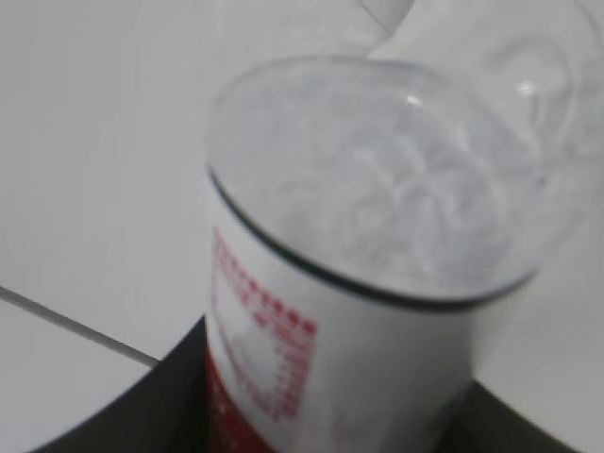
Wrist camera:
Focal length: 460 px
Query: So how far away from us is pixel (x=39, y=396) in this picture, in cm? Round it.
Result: 38
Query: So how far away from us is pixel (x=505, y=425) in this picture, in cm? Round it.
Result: 7
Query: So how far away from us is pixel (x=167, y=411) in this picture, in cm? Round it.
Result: 7
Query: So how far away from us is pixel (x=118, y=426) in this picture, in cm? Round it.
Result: 7
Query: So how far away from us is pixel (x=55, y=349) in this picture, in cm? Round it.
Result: 38
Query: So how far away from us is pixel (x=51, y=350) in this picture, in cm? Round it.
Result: 38
